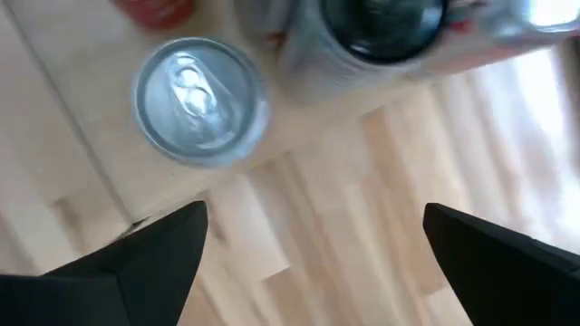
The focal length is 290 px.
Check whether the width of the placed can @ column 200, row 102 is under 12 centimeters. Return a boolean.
True

